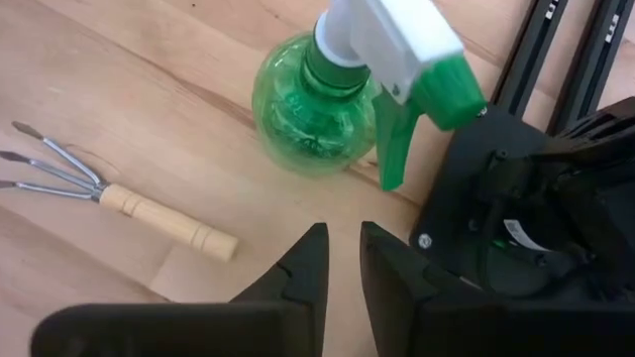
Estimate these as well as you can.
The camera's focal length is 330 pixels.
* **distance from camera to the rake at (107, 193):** 21 centimeters
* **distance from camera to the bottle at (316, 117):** 17 centimeters
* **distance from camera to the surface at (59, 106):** 23 centimeters
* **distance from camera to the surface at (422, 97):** 9 centimeters
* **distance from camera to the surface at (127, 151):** 23 centimeters
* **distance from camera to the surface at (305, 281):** 6 centimeters
